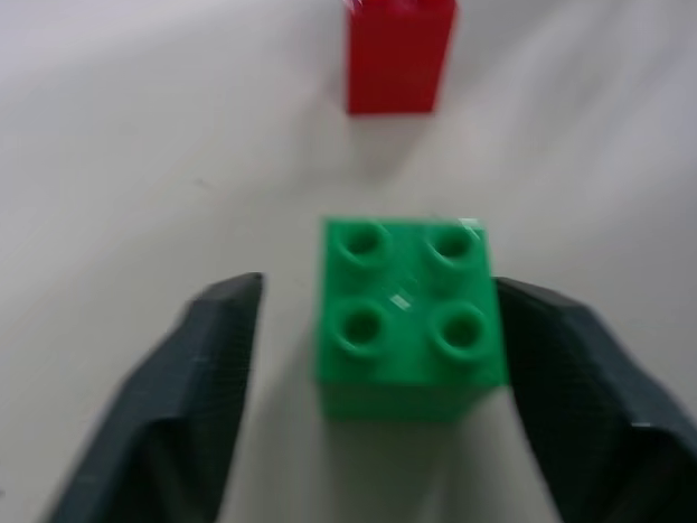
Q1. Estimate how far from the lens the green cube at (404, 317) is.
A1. The camera is 80 mm from the green cube at (404, 317).

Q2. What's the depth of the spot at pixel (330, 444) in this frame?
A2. Approximately 95 mm.

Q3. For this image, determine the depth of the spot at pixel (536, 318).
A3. It's roughly 83 mm from the lens.

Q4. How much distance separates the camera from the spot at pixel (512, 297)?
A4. 92 mm.

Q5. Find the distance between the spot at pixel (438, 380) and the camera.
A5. 76 mm from the camera.

